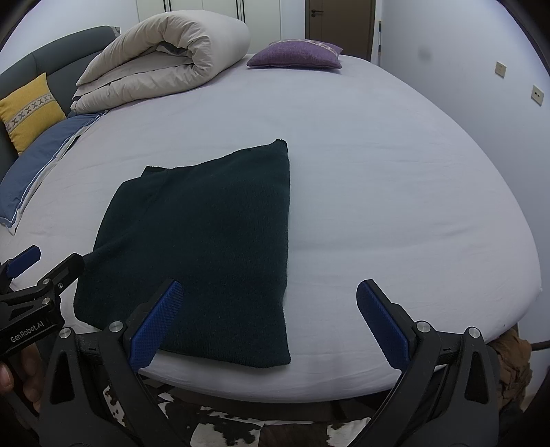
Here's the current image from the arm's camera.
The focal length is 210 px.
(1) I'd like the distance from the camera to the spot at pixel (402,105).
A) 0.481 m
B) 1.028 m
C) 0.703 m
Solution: A) 0.481 m
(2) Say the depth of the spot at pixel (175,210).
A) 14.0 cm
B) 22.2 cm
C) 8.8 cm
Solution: B) 22.2 cm
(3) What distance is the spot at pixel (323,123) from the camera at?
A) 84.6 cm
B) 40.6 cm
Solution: B) 40.6 cm
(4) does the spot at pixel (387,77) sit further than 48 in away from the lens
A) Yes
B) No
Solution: B) No
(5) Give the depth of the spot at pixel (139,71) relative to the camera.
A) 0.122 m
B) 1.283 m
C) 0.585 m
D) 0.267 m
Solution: C) 0.585 m
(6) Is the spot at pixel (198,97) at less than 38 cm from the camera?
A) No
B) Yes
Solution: A) No
